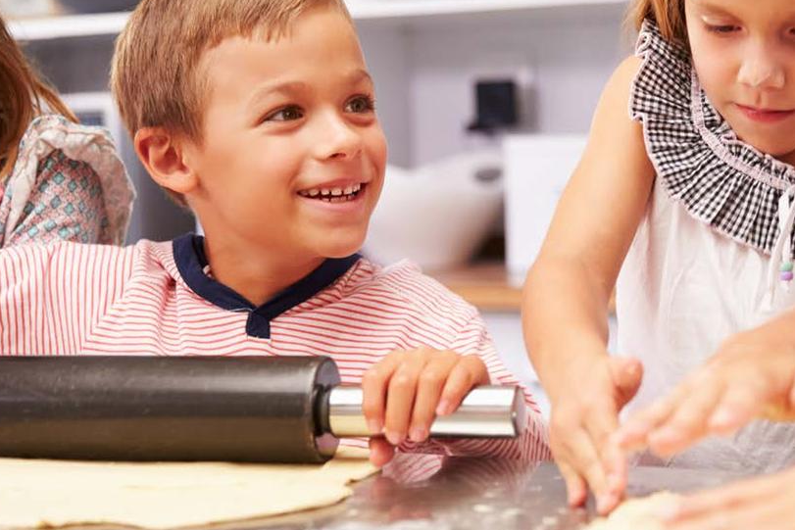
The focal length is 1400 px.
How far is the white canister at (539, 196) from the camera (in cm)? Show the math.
Opposite edges: (519, 134), (519, 285)
Actual size: about 27.4 cm
Size in pixels = 285 - 134 = 151 px
Depth = focal length * actual size / size in pixels = 1400 * 27.4 / 151 = 254.0 cm
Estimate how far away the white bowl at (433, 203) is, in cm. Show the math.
Opposite edges: (374, 210), (503, 210)
Actual size: about 24.5 cm
Size in pixels = 503 - 374 = 129 px
Depth = focal length * actual size / size in pixels = 1400 * 24.5 / 129 = 265.9 cm
